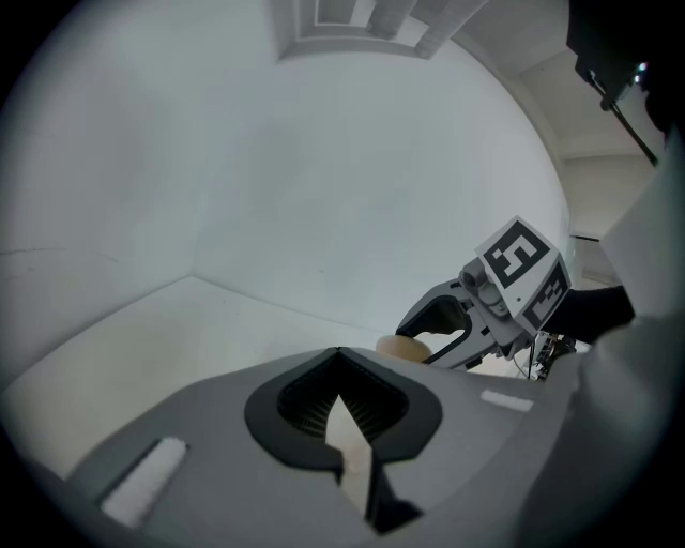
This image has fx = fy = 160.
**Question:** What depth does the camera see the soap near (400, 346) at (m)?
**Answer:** 0.179

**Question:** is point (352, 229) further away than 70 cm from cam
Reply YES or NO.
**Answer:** NO.

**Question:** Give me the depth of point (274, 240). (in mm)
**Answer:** 447

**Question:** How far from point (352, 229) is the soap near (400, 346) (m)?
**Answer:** 0.370

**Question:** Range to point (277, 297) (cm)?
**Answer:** 48.9

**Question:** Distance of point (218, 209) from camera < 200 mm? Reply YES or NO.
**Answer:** NO.

